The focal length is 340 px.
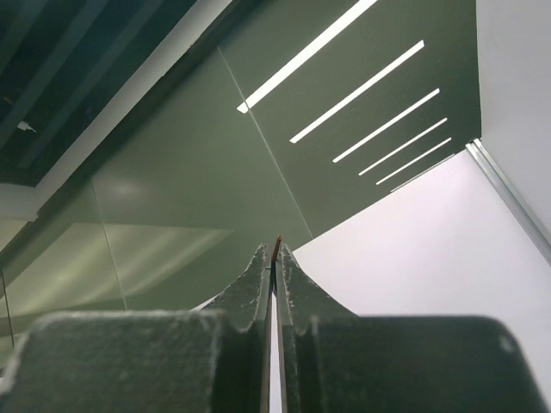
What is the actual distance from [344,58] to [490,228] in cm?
63.4

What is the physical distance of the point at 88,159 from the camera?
1.60 m

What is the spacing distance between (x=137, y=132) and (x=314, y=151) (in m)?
0.84

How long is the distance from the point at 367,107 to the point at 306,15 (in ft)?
1.24

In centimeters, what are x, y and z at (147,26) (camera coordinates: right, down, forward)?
(-49.0, -70.3, 126.4)

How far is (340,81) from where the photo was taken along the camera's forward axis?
1019 mm

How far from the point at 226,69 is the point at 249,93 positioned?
0.15 metres

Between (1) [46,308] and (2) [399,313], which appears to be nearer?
(2) [399,313]

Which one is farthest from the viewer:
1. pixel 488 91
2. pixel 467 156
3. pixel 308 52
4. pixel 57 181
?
pixel 57 181

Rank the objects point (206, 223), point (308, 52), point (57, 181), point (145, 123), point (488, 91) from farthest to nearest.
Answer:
point (57, 181), point (145, 123), point (206, 223), point (308, 52), point (488, 91)

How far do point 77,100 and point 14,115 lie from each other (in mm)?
256

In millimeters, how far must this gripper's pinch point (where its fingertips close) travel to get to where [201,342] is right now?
118

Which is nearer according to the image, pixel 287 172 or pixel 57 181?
pixel 287 172

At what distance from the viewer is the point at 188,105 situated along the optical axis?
131.8cm

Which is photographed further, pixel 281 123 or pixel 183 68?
pixel 183 68

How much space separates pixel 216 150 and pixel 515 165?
3.041ft

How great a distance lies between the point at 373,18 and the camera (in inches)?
38.19

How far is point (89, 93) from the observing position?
1.40 metres

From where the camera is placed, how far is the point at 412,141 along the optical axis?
924mm

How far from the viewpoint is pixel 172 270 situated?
132.2 cm

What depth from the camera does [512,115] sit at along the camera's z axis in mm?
459

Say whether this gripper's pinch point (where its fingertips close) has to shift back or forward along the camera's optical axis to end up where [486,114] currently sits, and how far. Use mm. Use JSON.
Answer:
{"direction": "forward", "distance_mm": 409}

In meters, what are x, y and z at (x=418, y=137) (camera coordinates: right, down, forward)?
(0.391, -0.203, 0.918)

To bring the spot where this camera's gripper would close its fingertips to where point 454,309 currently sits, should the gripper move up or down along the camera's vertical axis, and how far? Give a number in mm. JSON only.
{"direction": "down", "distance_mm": 199}

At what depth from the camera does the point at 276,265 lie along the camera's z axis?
4.57 inches

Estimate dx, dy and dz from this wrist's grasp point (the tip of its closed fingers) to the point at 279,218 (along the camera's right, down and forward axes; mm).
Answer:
(11, 8, 956)

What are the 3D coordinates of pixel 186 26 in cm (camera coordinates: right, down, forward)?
(-34.2, -70.2, 126.4)
